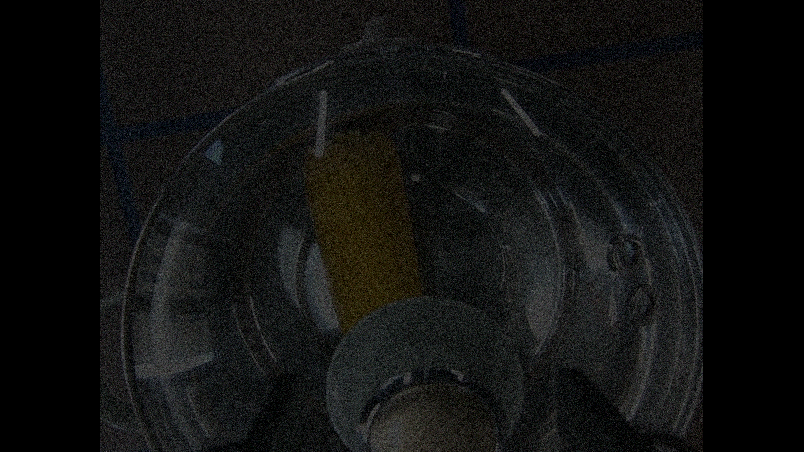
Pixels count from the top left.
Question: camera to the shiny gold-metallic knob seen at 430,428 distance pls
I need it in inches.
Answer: About 5.7in

